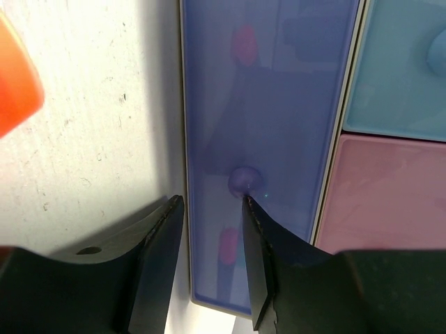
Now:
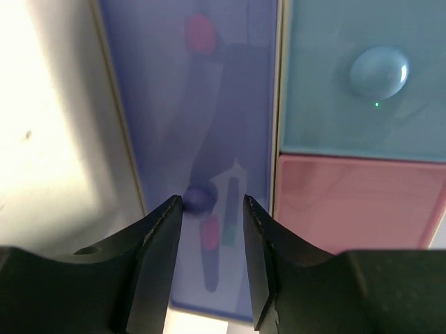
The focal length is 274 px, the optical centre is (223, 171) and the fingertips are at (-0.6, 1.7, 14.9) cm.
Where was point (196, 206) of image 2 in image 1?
[244, 185]
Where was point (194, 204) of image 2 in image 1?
[241, 183]
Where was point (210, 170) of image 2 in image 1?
[259, 151]
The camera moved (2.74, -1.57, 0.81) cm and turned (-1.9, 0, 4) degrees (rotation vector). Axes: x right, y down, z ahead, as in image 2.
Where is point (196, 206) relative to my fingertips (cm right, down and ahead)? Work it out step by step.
Match in image 1: (244, 185)
Lens distortion: small
Corrected for the turn = (244, 185) rotated by (1.9, 0, -4) degrees = (245, 174)
Disparity in x = 245 − 196 = 49 px
Pixels from centre = 245 − 223 = 22 px
Depth = (focal length × move right − pixels from centre × move ahead) / disparity = (274 × 2.74 − 22 × 0.81) / 49 = (750.76 − 17.82) / 49 = 732.94 / 49 = 15.0 cm
Right of the camera = (x − centre x) × depth / focal length = (196 − 223) × 15.0 / 274 = -1.5 cm
Down from the camera = (y − centre y) × depth / focal length = (206 − 171) × 15.0 / 274 = 1.9 cm
From the fingertips = (right, down, depth) − fingertips = (-1.5, 1.9, 15.0) − (-0.6, 1.7, 14.9) = (-0.9, 0.2, 0.1) cm
If I closed now, would that point be between the fingertips? yes
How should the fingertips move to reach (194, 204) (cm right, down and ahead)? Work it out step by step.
Match in image 1: (241, 183)
Lens distortion: small
Corrected for the turn = (241, 183) rotated by (1.9, 0, -4) degrees = (241, 173)
Disparity in x = 241 − 194 = 47 px
Pixels from centre = 241 − 223 = 18 px
Depth = (focal length × move right − pixels from centre × move ahead) / disparity = (274 × 2.74 − 18 × 0.81) / 47 = (750.76 − 14.58) / 47 = 736.18 / 47 = 15.7 cm
Right of the camera = (x − centre x) × depth / focal length = (194 − 223) × 15.7 / 274 = -1.7 cm
Down from the camera = (y − centre y) × depth / focal length = (204 − 171) × 15.7 / 274 = 1.9 cm
From the fingertips = (right, down, depth) − fingertips = (-1.7, 1.9, 15.7) − (-0.6, 1.7, 14.9) = (-1.1, 0.2, 0.8) cm
If I closed now, would that point be between the fingertips? yes
